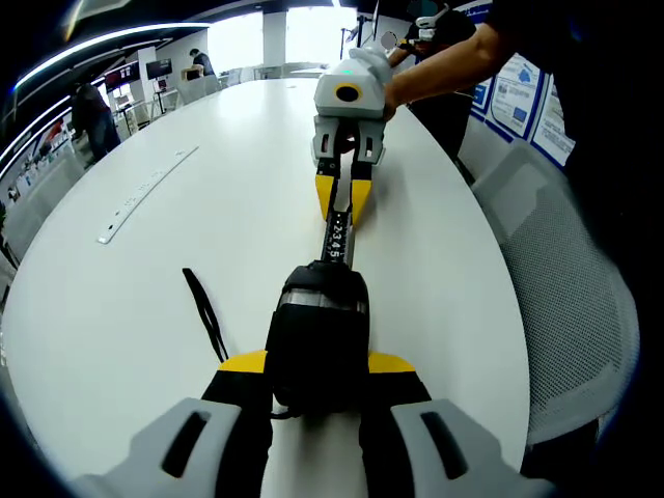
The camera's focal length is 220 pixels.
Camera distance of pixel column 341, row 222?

22.8 cm.

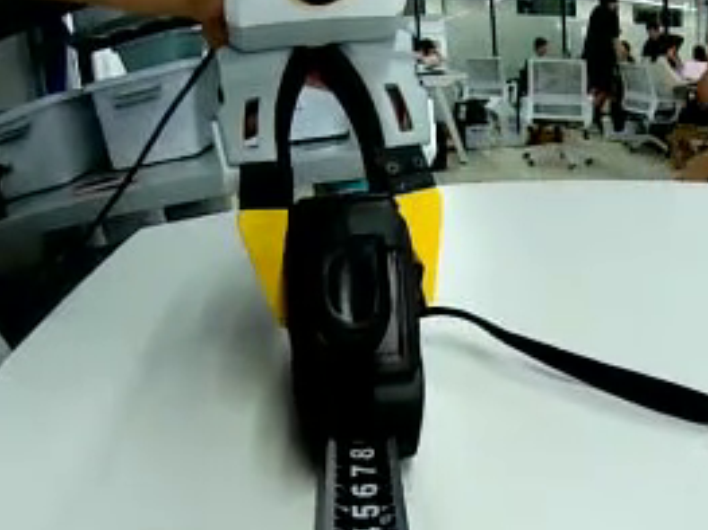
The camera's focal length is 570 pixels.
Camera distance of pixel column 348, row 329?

17.5 cm.

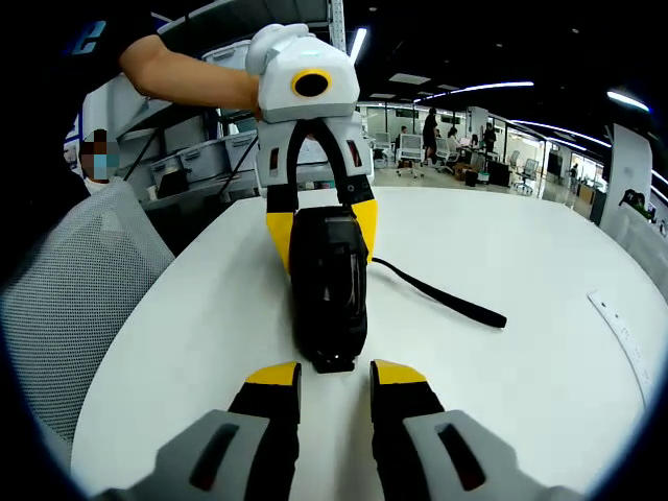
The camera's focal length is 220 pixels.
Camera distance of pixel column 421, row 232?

29.3 cm.

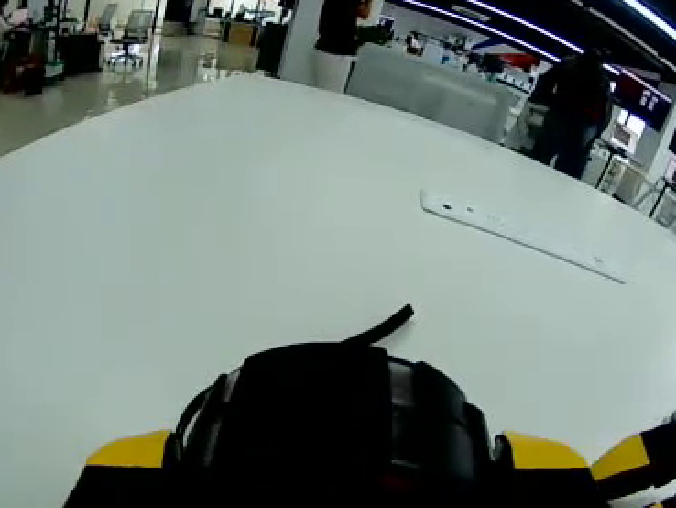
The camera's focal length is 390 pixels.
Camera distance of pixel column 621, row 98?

258.0 cm.

